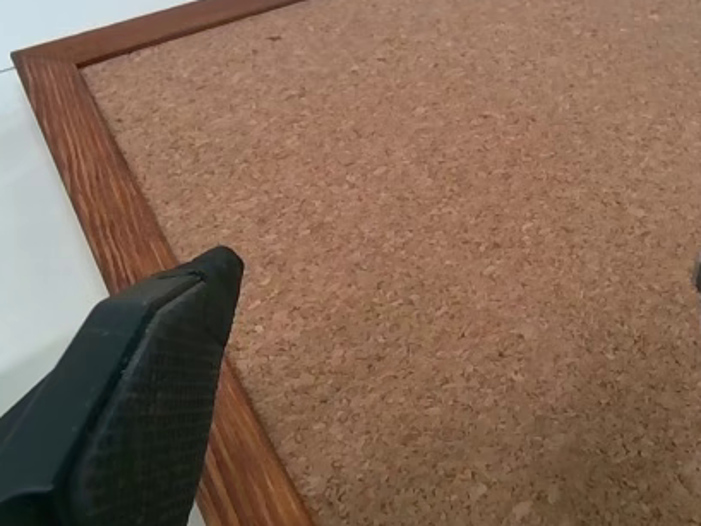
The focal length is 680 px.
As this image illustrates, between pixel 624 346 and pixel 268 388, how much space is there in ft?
0.27

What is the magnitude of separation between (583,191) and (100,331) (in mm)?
149

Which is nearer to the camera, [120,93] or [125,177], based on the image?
[125,177]

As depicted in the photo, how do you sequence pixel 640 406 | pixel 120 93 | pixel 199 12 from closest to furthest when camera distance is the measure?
1. pixel 640 406
2. pixel 120 93
3. pixel 199 12

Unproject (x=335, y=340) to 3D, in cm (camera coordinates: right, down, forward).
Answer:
(-0.3, 1.8, 16.2)

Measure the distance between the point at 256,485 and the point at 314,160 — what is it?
0.10 meters

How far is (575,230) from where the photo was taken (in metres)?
0.18

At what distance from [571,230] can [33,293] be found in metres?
0.14

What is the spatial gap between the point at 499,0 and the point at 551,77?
53mm

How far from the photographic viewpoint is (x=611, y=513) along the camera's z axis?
13.2cm

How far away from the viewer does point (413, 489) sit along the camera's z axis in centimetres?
13.9

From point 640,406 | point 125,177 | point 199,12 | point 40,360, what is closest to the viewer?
point 640,406

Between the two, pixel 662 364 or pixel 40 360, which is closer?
pixel 662 364

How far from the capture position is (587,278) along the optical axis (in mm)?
169

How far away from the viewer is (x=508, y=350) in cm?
15.7

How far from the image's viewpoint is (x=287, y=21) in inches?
9.88

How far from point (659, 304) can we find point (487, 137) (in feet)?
0.24

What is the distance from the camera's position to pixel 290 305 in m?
0.17

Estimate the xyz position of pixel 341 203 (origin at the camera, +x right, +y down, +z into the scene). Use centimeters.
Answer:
(-0.2, -1.7, 19.0)

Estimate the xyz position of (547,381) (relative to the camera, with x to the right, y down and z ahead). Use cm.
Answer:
(4.5, 2.7, 15.2)

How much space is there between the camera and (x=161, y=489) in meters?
0.08

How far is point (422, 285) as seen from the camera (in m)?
0.17

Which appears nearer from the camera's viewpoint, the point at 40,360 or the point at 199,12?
the point at 40,360
